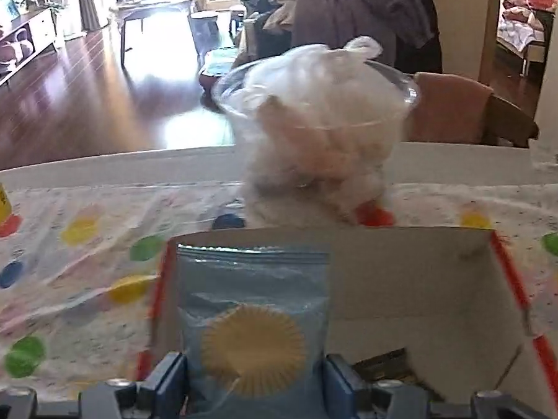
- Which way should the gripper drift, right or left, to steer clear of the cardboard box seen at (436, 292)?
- Left
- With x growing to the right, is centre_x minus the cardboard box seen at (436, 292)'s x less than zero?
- Yes
